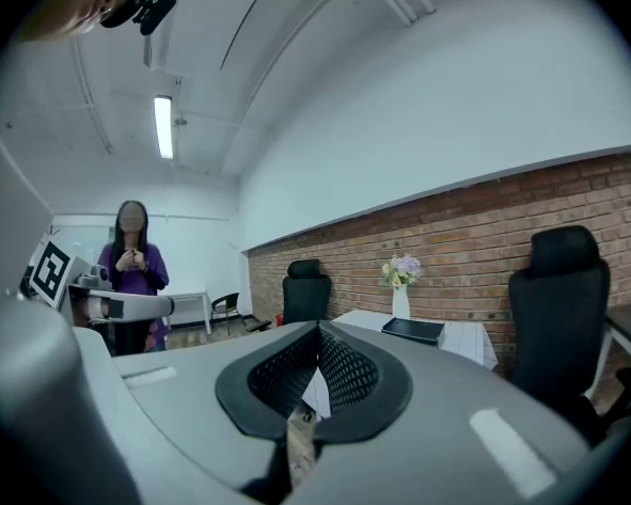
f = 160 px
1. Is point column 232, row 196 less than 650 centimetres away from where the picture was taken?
Yes.
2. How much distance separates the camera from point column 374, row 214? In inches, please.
~40.1 inches.
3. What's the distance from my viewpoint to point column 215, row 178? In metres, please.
~2.966 metres.
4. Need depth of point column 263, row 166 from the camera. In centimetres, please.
~214.9 centimetres.
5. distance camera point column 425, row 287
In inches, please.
~30.8 inches.
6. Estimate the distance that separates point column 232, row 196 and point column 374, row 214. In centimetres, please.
~324.9 centimetres.
